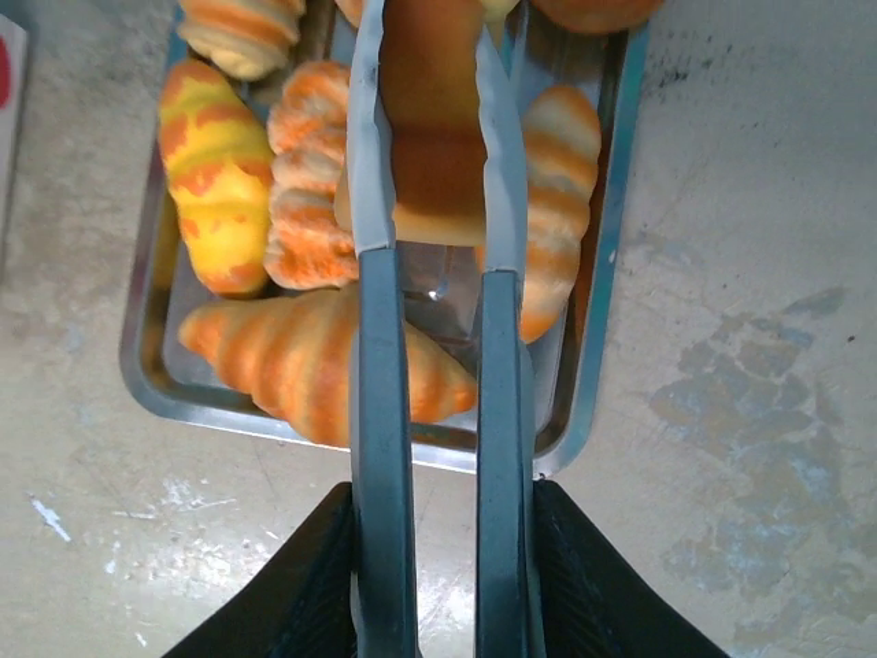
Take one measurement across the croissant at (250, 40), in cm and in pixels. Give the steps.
Physical size ≈ 5.8 cm
Edge pixels: (185, 40), (298, 40)
Size in pixels = 298 − 185 = 113 px
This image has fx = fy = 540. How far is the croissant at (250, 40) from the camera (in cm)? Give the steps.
Depth = focal length × physical size / size in pixels = 540 × 5.8 / 113 = 27.7 cm
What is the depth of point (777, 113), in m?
0.285
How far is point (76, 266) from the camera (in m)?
0.311
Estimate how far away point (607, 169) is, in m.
0.281
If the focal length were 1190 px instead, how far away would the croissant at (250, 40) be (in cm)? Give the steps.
Depth = focal length × physical size / size in pixels = 1190 × 5.8 / 113 = 61.1 cm
